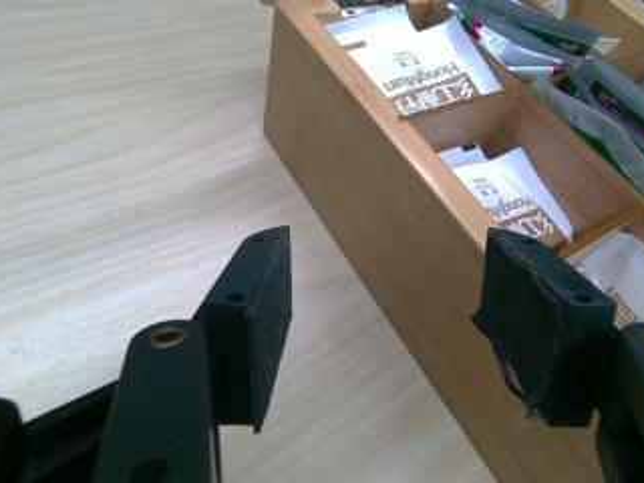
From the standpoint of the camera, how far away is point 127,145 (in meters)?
0.223

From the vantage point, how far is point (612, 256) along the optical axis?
167 mm

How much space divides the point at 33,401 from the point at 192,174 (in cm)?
11.5

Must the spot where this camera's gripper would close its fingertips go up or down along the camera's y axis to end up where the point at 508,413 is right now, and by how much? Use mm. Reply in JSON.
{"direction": "down", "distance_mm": 50}

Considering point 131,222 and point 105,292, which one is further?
point 131,222

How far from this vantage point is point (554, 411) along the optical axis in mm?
74

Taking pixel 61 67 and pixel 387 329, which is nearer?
pixel 387 329

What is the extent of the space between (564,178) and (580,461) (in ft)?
0.368

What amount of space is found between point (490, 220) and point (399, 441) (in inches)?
3.57

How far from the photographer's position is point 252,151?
23.5cm

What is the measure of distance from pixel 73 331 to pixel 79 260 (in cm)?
3.1

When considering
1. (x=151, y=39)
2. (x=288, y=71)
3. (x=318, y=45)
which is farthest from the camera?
(x=151, y=39)

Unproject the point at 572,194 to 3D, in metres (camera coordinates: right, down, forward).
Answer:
(0.106, -0.020, 0.177)

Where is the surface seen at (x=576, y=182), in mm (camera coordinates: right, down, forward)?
(106, -25, 174)

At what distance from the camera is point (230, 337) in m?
0.072

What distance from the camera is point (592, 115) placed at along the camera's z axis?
171mm

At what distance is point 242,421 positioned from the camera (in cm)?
7.5

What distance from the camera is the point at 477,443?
163 mm

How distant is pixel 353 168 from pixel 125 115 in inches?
5.26

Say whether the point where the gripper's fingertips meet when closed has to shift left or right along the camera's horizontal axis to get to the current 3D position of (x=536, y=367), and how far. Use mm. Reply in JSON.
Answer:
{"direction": "right", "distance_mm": 22}

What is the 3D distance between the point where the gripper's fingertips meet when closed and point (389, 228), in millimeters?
56

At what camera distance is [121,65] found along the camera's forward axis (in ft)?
0.840

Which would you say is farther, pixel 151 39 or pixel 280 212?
pixel 151 39

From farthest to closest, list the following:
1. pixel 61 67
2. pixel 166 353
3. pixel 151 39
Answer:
pixel 151 39
pixel 61 67
pixel 166 353

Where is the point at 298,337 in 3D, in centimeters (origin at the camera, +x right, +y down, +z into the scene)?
(-0.9, 3.9, 18.1)

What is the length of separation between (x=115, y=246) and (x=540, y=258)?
16.8 cm

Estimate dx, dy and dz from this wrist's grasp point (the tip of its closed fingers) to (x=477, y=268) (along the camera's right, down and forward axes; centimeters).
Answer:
(3.1, 0.1, 2.0)
